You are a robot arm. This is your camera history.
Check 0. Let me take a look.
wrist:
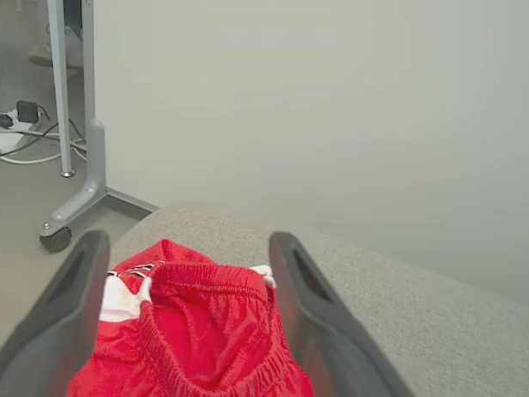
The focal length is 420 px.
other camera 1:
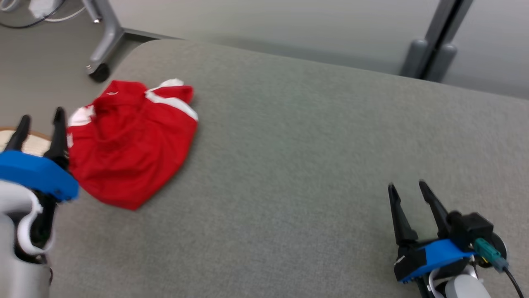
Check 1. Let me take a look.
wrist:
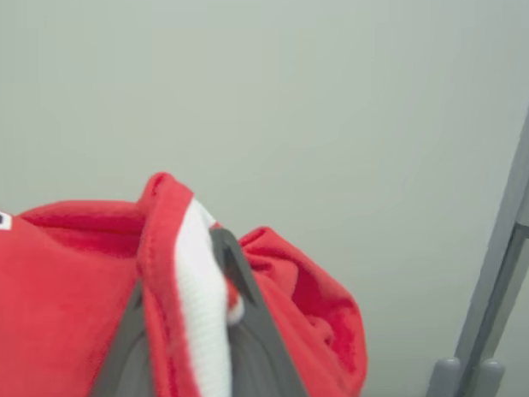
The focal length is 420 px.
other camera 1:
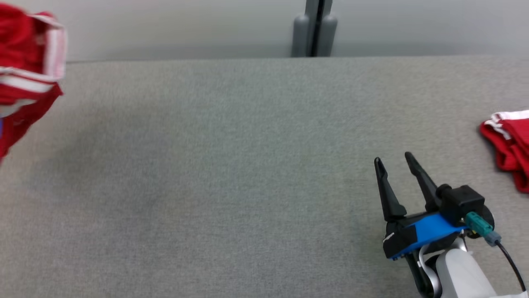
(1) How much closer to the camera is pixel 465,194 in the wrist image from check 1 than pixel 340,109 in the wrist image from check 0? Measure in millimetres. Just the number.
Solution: 96
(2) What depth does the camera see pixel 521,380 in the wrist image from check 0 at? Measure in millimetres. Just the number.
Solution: 369
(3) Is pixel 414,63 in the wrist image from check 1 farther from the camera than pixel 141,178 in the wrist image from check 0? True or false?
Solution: False
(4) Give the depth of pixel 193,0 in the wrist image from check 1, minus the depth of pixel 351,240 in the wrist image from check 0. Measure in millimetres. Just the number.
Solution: -281
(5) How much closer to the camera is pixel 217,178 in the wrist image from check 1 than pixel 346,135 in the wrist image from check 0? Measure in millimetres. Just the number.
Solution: 104
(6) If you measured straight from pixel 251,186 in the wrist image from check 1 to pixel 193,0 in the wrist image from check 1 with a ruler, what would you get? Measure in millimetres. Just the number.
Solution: 263
